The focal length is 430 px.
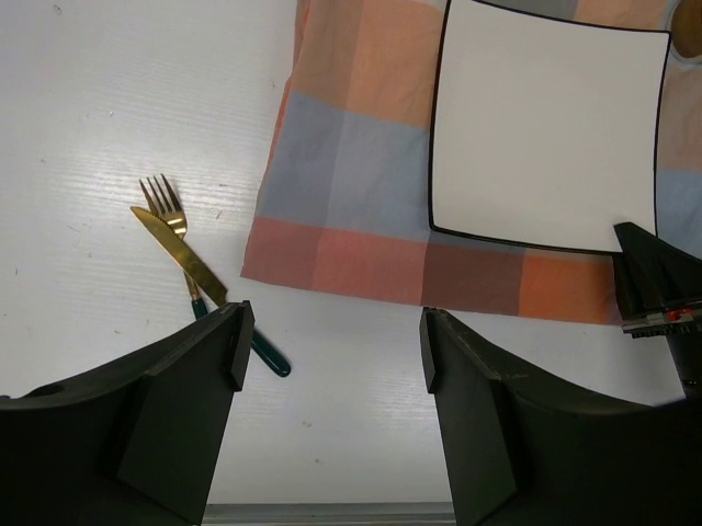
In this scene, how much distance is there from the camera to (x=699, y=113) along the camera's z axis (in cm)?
43.3

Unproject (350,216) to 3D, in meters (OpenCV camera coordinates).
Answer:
(-0.001, -0.045, 0.382)

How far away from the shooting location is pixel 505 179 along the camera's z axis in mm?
373

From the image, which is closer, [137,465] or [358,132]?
[137,465]

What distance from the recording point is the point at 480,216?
36.6cm

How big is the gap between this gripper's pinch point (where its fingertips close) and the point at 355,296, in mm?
253

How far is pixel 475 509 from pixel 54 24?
0.422 metres

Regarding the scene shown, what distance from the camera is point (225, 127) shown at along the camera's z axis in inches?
14.27

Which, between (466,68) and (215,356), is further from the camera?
(466,68)

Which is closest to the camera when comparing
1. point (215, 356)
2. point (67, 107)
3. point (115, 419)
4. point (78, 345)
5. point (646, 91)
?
point (115, 419)

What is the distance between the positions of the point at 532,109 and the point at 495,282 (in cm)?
16.2

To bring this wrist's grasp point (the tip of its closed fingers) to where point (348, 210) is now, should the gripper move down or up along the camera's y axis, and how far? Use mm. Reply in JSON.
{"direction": "up", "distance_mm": 66}

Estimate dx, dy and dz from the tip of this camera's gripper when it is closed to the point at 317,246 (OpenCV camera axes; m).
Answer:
(-0.023, -0.035, 0.230)

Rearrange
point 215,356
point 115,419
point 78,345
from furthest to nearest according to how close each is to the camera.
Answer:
point 78,345 > point 215,356 > point 115,419

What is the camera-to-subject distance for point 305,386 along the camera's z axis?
16.03 inches

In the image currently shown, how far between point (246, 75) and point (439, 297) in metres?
0.263

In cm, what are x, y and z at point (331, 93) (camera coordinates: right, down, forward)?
(-1.6, -14.4, 35.6)

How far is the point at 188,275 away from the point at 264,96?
16.6cm

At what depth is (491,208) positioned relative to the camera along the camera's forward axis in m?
0.368

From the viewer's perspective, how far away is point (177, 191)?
0.362 meters

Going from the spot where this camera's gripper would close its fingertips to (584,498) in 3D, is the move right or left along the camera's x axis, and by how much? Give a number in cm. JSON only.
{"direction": "right", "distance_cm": 3.6}

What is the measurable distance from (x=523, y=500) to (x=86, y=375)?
8.6cm

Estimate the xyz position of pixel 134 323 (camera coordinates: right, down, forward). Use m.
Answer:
(-0.187, 0.049, 0.369)

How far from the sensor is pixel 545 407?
0.209ft

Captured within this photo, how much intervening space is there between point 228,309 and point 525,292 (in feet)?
1.190

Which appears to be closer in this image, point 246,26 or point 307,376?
point 246,26

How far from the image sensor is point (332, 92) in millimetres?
357
